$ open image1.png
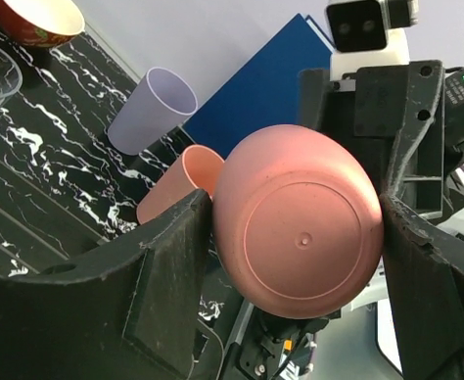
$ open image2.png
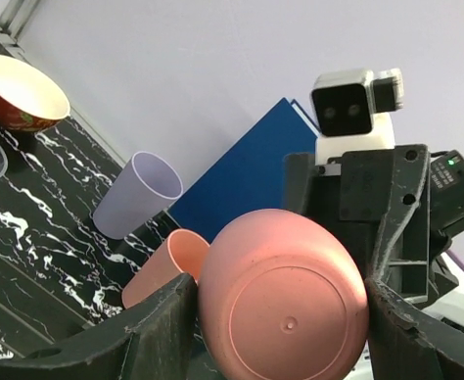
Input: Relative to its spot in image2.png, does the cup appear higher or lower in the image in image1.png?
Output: higher
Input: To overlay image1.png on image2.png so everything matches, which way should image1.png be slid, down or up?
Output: down
